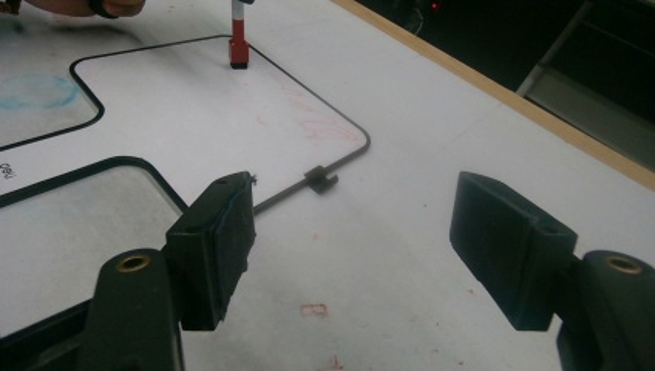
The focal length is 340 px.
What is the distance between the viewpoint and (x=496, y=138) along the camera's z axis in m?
0.336

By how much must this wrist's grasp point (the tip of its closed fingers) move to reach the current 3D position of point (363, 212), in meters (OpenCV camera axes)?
(0.016, 0.012, 0.117)

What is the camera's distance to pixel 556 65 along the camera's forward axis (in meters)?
1.408

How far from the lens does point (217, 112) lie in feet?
0.857

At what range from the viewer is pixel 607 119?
1346 mm

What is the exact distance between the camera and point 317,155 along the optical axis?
254 mm

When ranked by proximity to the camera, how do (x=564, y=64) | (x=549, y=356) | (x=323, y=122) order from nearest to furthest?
(x=549, y=356) → (x=323, y=122) → (x=564, y=64)

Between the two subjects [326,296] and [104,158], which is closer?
[326,296]

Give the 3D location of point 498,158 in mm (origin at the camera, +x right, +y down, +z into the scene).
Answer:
(159, -25, 311)

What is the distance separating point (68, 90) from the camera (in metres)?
0.246

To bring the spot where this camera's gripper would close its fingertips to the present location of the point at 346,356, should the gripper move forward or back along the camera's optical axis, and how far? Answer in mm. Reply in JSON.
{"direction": "forward", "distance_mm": 51}

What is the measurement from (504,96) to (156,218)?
1.447ft

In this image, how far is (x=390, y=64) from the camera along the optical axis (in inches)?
15.66

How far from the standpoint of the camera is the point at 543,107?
4.940 feet

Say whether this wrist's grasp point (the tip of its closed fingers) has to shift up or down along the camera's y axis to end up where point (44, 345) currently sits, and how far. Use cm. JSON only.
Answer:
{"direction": "down", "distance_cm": 2.0}

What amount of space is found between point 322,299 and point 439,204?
0.122 m

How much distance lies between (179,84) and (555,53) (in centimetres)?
162.7

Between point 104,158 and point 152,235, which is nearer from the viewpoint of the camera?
point 152,235

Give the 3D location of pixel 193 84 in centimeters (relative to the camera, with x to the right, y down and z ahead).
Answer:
(-11.1, -8.4, 27.9)

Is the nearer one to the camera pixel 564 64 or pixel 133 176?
pixel 133 176

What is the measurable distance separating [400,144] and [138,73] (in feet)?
0.741

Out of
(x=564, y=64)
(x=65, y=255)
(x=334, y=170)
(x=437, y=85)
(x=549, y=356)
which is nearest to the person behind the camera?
(x=65, y=255)

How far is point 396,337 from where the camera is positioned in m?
0.175

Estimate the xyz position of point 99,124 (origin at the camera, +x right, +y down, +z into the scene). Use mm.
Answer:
(-153, -41, 225)

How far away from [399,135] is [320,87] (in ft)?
0.298

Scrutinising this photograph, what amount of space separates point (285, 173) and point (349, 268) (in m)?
0.079

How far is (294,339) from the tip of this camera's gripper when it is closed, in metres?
0.089
